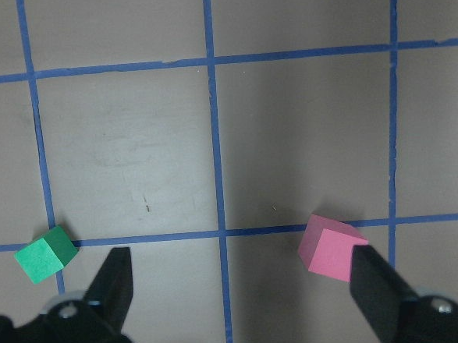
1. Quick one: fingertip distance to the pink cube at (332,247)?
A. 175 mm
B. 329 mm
B
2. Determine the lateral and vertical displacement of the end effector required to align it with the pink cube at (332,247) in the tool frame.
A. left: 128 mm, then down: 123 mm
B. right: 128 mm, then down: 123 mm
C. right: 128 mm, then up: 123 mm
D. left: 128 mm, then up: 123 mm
B
